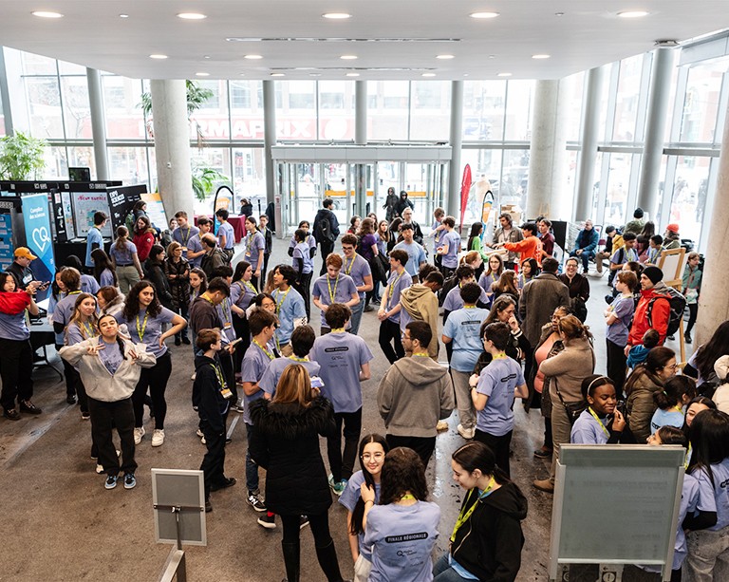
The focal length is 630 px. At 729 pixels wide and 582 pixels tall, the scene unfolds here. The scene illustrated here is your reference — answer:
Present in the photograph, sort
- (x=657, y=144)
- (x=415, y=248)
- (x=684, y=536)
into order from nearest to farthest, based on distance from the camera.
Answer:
(x=684, y=536) < (x=415, y=248) < (x=657, y=144)

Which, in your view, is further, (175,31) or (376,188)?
(376,188)

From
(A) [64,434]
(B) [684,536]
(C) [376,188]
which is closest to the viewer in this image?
(B) [684,536]

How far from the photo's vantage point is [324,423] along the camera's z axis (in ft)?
11.8

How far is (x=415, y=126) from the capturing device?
20.7m

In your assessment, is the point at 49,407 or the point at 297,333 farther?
the point at 49,407

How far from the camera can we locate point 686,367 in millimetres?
5172

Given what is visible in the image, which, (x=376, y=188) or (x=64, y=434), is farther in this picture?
(x=376, y=188)

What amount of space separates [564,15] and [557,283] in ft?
8.42

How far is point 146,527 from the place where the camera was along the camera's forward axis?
15.3ft

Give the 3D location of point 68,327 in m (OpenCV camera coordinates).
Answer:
(-2.51, 0.31, 5.34)

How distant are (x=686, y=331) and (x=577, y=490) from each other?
7518 millimetres

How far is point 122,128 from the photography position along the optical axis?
20703 mm

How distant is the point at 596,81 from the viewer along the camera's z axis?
1747 cm

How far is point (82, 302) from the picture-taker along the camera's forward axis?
214 inches

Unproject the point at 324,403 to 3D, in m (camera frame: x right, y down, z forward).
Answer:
(-0.24, 0.66, 3.67)

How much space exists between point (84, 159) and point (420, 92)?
1143 centimetres

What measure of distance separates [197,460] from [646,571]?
3.77 meters

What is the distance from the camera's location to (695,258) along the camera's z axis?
27.7ft

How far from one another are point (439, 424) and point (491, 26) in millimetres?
3913

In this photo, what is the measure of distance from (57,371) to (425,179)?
13.1 meters

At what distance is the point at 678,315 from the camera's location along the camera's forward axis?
6082 millimetres

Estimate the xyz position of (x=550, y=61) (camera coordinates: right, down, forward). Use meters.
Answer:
(2.67, -3.30, 9.04)
